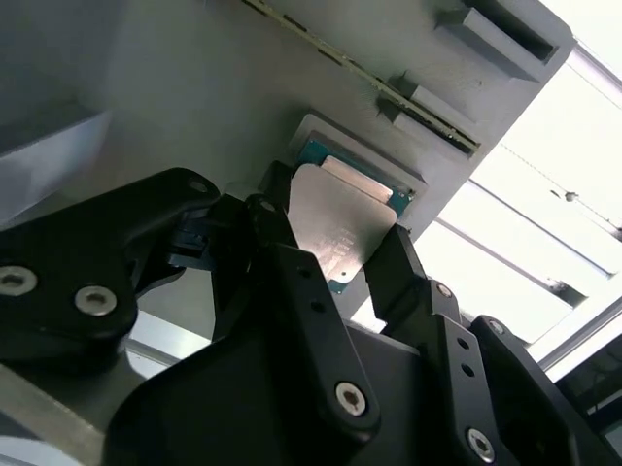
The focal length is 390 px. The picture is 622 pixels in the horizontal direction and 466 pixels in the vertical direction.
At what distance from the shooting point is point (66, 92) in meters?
0.15

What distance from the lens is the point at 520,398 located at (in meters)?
0.09

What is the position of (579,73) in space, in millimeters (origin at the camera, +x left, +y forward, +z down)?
(-108, 152, -63)

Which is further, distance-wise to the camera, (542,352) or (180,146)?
(542,352)

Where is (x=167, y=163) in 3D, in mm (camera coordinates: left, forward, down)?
(60, 163, -29)

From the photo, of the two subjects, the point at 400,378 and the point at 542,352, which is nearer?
the point at 400,378

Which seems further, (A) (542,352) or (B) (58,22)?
(A) (542,352)

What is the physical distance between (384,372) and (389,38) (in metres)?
0.12

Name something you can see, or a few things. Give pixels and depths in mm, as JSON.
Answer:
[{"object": "cpu", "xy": [343, 217], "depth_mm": 140}]

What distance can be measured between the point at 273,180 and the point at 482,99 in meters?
0.09

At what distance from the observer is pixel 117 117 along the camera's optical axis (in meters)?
0.15

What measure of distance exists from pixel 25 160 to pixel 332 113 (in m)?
0.10

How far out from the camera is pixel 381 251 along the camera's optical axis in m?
0.14

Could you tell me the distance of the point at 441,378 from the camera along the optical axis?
7.9 cm

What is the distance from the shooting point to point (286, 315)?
0.244 ft

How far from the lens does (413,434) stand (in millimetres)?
68

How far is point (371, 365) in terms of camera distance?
0.262ft

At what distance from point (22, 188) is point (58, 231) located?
2.62 inches
